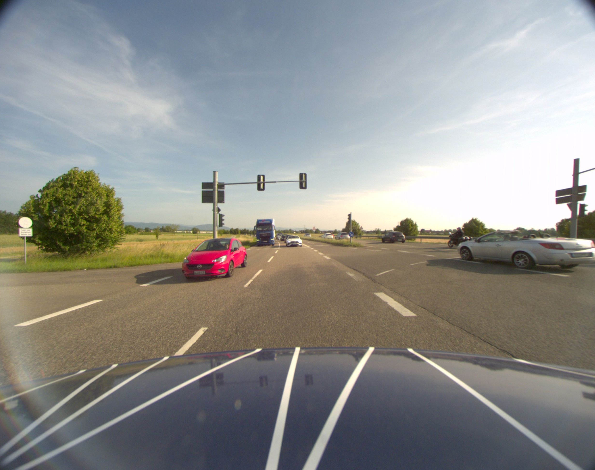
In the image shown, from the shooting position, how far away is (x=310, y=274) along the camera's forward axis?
29.0 feet

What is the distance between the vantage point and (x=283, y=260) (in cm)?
1405

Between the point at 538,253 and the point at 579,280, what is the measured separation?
112 centimetres

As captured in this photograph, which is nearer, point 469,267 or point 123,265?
point 469,267

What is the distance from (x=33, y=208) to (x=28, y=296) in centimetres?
1229

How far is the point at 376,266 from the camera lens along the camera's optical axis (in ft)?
33.9

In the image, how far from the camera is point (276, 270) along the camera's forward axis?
10.0 m

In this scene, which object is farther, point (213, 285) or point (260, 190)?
point (260, 190)

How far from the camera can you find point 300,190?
20.4 m

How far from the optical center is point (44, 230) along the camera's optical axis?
1530cm

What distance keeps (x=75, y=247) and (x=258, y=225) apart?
18394mm

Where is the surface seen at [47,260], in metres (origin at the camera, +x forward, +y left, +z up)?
(14.24, 16.20, -1.68)

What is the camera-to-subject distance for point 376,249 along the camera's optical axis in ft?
64.7

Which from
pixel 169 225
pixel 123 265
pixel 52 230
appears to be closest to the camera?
pixel 123 265

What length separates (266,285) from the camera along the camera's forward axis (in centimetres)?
727

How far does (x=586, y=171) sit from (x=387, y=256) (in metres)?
18.6

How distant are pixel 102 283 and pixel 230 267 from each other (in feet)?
17.0

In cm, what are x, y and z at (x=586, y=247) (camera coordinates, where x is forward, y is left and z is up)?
(621, -829, -36)

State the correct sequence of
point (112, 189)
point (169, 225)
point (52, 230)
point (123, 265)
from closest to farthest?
1. point (123, 265)
2. point (52, 230)
3. point (112, 189)
4. point (169, 225)

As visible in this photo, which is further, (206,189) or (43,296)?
(206,189)

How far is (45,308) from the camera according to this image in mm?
5687

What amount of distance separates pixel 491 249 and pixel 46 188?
27535mm

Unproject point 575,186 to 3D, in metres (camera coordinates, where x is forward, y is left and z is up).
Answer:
(18.16, -23.21, 4.04)
